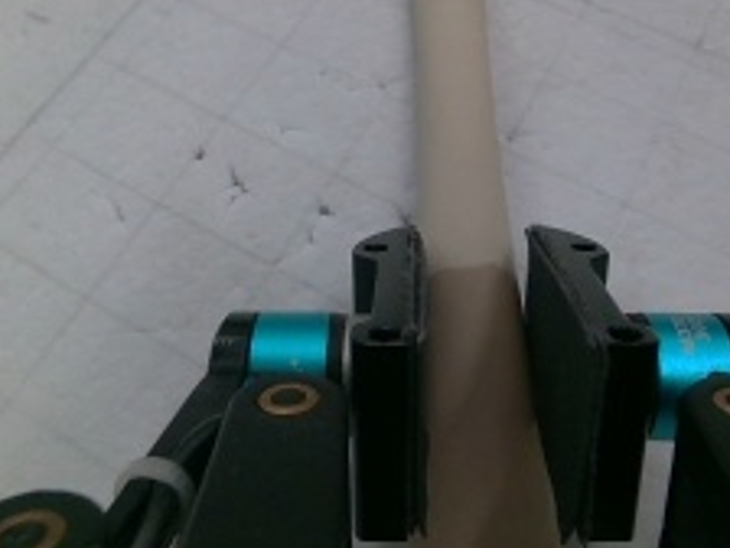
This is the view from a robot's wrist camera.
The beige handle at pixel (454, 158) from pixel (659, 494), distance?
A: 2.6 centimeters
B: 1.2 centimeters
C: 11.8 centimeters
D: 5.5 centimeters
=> D
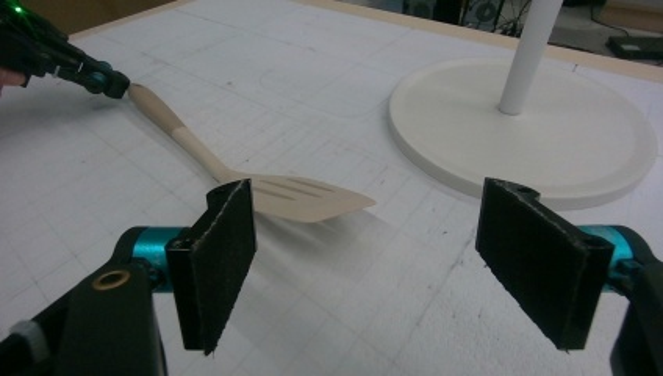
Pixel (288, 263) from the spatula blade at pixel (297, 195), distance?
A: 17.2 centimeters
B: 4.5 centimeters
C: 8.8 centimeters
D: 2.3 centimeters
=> B
